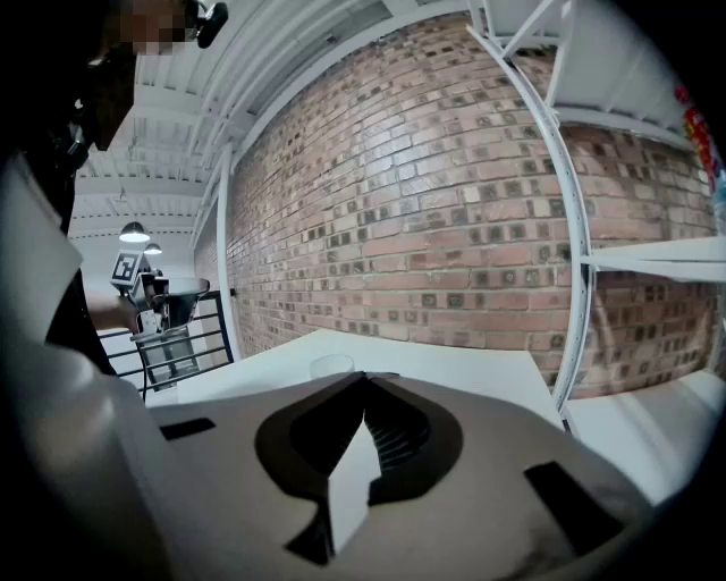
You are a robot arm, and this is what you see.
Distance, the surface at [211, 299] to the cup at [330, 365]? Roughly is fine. ~181 cm
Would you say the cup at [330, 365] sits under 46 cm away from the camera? yep
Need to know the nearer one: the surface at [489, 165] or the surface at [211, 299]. the surface at [489, 165]
